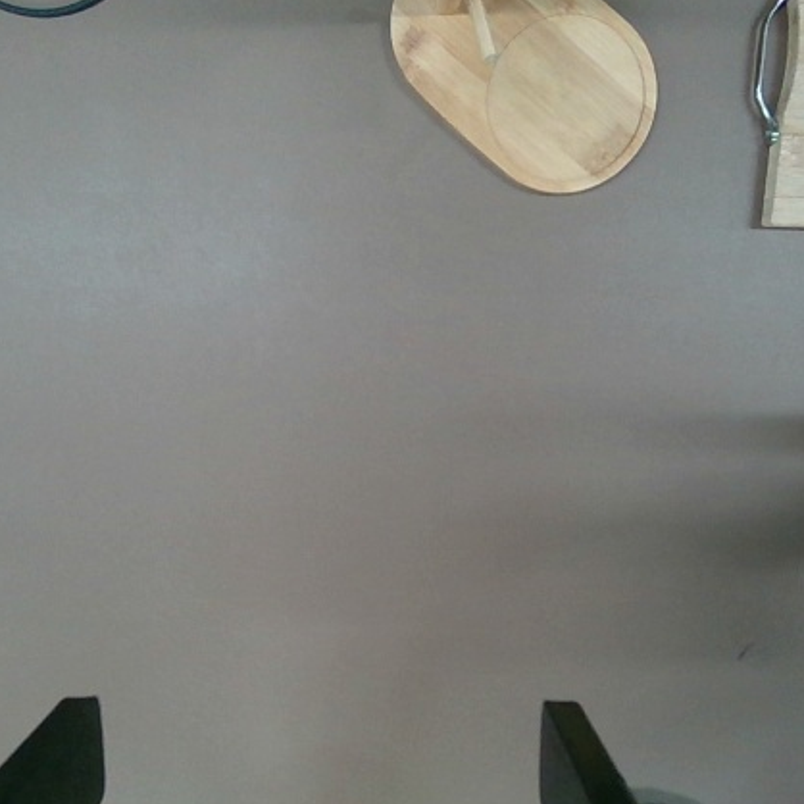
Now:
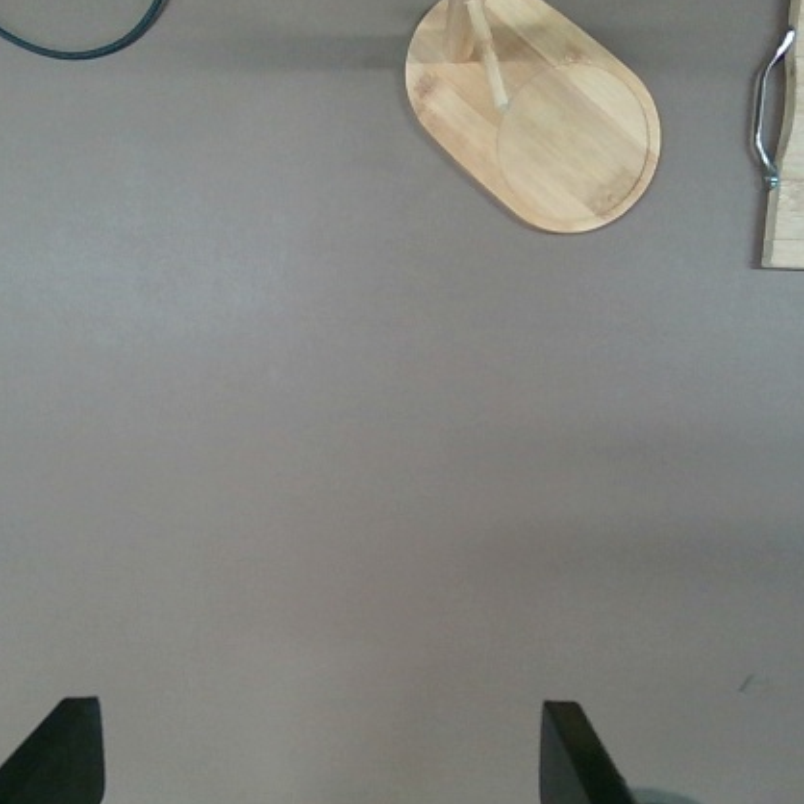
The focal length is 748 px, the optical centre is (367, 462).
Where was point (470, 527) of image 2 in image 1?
[463, 499]
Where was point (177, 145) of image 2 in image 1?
[155, 106]
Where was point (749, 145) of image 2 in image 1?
[749, 98]
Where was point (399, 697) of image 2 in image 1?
[392, 671]
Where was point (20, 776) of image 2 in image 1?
on the gripper
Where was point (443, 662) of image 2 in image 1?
[437, 635]
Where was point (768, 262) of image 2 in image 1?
[768, 221]
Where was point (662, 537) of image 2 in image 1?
[659, 506]
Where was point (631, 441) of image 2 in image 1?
[627, 408]
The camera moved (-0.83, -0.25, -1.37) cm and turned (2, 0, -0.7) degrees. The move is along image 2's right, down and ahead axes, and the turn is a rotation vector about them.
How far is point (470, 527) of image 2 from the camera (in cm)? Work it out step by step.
Same point in image 1: (463, 499)
Lens distortion: small
With the camera's turn undone = (463, 499) rotated by (-2, 0, 0.7) degrees = (463, 526)
Shift in x = 463 - 470 = -7 px, too small to triangulate
Depth by eye: about 64.4 cm
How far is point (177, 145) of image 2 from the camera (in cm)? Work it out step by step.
Same point in image 1: (155, 106)
Lens distortion: small
With the camera's turn undone = (155, 106) rotated by (-2, 0, 0.7) degrees = (162, 135)
Shift in x = 162 - 177 = -15 px
Pixels from centre = 162 - 367 = -205 px
Depth = (focal length * move right - pixels from centre * move ahead) / shift = (748 * (-0.83) - (-205) * (-1.37)) / (-15) = (-620.84 - 280.85) / (-15) = -901.69 / (-15) = 60.1 cm
